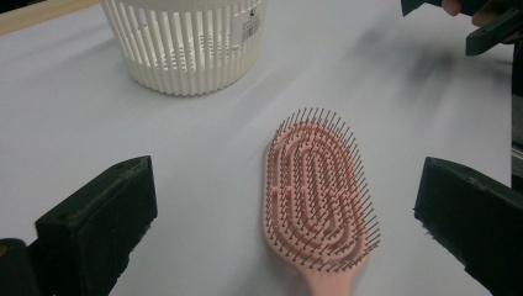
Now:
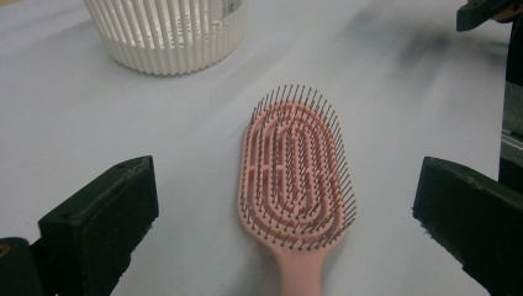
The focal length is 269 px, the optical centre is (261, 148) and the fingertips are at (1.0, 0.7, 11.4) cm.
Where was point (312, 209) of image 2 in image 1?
[336, 230]
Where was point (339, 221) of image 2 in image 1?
[363, 242]
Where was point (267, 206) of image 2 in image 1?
[292, 227]
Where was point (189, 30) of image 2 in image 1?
[210, 53]
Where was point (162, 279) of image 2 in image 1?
out of view
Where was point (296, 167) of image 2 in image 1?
[318, 188]
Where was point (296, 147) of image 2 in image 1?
[317, 168]
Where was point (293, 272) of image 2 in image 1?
[322, 292]
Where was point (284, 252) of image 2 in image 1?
[313, 273]
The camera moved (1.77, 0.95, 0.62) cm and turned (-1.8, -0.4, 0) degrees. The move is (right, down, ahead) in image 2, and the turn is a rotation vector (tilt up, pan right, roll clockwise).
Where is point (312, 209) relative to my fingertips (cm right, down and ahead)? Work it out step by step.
Match in image 1: (336, 230)
Lens distortion: small
Corrected for the turn = (336, 230) rotated by (1.8, 0.4, 0) degrees = (337, 221)
Disparity in x = 337 - 312 = 25 px
Pixels from centre = 337 - 261 = 76 px
Depth = (focal length * move right - pixels from centre * move ahead) / disparity = (269 * 1.77 - 76 * 0.62) / 25 = (476.13 - 47.12) / 25 = 429.01 / 25 = 17.2 cm
Right of the camera = (x - centre x) * depth / focal length = (312 - 261) * 17.2 / 269 = 3.3 cm
Down from the camera = (y - centre y) * depth / focal length = (209 - 148) * 17.2 / 269 = 3.9 cm
Offset = (right, down, depth) - fingertips = (3.3, 3.9, 17.2) - (1.0, 0.7, 11.4) = (2.3, 3.2, 5.8) cm
Between the fingers? no
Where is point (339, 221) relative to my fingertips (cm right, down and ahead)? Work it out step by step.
Match in image 1: (363, 242)
Lens distortion: small
Corrected for the turn = (363, 242) rotated by (1.8, 0.4, 0) degrees = (364, 233)
Disparity in x = 364 - 339 = 25 px
Pixels from centre = 364 - 261 = 103 px
Depth = (focal length * move right - pixels from centre * move ahead) / disparity = (269 * 1.77 - 103 * 0.62) / 25 = (476.13 - 63.86) / 25 = 412.27 / 25 = 16.5 cm
Right of the camera = (x - centre x) * depth / focal length = (339 - 261) * 16.5 / 269 = 4.8 cm
Down from the camera = (y - centre y) * depth / focal length = (221 - 148) * 16.5 / 269 = 4.5 cm
Offset = (right, down, depth) - fingertips = (4.8, 4.5, 16.5) - (1.0, 0.7, 11.4) = (3.8, 3.8, 5.1) cm
Between the fingers? no
